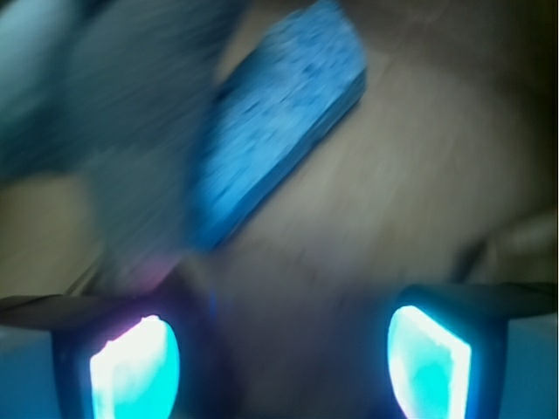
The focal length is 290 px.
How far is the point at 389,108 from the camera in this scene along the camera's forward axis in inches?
3.46

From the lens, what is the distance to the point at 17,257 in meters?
0.094

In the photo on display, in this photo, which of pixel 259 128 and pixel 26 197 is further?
pixel 26 197

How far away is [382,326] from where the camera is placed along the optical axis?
0.090 m

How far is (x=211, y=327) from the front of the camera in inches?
3.67

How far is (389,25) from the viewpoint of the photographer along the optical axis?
84 mm

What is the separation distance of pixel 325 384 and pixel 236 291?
4.2 centimetres

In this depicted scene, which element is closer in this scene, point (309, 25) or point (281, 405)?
point (309, 25)

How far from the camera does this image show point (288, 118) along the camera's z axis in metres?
0.072

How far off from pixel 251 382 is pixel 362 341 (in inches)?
1.53

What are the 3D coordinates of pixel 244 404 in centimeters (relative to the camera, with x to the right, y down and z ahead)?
(-0.7, 6.4, 9.4)

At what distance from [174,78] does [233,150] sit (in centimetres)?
2.2

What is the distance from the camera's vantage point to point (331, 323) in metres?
0.091

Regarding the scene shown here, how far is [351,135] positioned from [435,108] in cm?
2.8

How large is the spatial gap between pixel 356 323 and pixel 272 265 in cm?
3.3

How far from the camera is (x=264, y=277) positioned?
92mm

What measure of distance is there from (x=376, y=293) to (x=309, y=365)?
0.104ft

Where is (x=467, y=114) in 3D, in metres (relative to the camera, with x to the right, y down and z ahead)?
(0.063, -0.031, 0.086)

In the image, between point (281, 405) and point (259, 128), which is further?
point (281, 405)

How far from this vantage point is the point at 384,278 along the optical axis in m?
0.090

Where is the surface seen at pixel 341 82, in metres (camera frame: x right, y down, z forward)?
(0.019, -0.033, 0.072)
